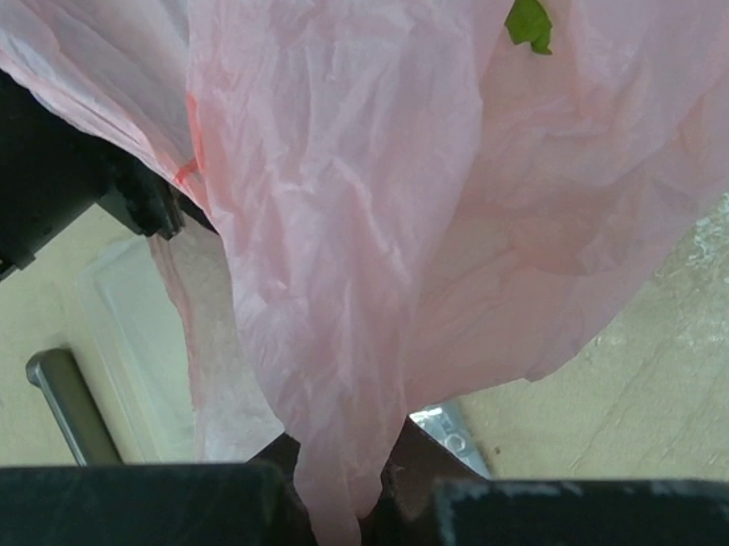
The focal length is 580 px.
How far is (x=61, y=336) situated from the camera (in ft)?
1.298

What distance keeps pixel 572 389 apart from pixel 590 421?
0.017 metres

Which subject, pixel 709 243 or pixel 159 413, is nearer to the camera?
pixel 709 243

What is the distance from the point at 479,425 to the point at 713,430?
3.97 inches

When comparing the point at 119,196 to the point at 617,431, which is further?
the point at 617,431

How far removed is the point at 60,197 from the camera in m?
0.188

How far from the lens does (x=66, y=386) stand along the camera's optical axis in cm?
38.7

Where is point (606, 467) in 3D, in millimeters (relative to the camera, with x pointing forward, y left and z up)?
(261, -112, -90)

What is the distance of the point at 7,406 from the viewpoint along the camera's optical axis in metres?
0.450

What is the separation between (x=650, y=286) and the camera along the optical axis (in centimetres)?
23.1

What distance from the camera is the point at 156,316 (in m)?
0.351

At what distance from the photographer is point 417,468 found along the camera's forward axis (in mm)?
82

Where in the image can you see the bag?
(392, 160)

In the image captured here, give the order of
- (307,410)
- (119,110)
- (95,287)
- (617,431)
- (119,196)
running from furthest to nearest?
(95,287) → (617,431) → (119,196) → (119,110) → (307,410)

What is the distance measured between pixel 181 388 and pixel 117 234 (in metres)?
0.102

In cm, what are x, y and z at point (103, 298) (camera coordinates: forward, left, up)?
(36.6, 16.6, -1.6)

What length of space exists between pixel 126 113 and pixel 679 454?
0.826 ft

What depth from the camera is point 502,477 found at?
0.287 metres
